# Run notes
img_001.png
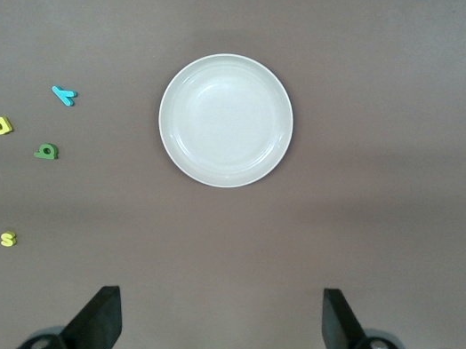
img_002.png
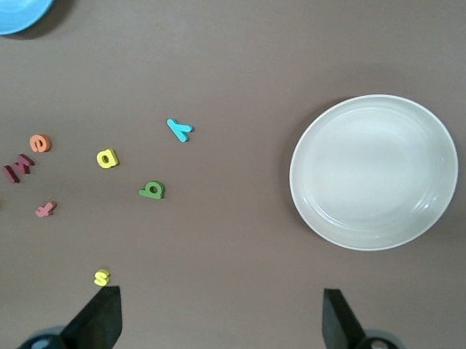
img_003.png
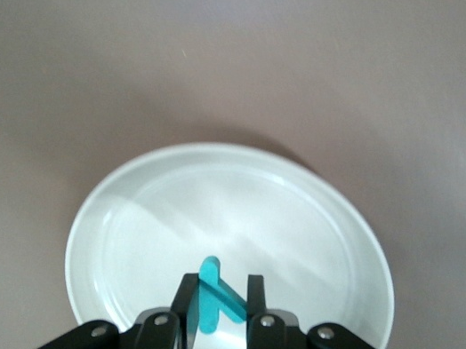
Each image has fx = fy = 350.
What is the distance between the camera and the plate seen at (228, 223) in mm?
209

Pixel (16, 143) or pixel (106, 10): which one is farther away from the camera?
pixel (16, 143)

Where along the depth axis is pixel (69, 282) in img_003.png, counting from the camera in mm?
222

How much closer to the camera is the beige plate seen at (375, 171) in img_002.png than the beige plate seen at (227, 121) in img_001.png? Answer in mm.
100

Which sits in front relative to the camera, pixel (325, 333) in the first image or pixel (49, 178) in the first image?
pixel (325, 333) in the first image

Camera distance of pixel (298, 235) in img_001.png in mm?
578

